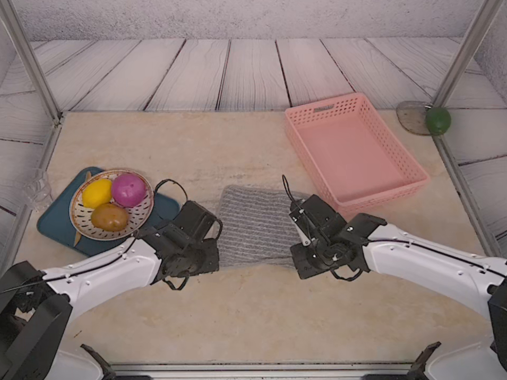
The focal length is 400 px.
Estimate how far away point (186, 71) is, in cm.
116.1
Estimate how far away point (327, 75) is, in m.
1.170
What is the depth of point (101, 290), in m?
0.512
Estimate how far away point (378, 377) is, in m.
0.763
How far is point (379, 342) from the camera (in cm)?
81.7
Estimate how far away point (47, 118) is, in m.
1.252
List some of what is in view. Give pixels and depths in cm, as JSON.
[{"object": "grey round coaster", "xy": [413, 115], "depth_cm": 122.9}, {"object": "yellow lemon", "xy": [97, 192], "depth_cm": 99.7}, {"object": "green ball", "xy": [438, 120], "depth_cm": 116.4}, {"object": "brown potato fruit", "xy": [111, 217], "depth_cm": 94.0}, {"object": "teal rubber mat", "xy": [57, 221], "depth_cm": 99.1}, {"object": "purple ball fruit", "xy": [128, 189], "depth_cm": 97.5}]
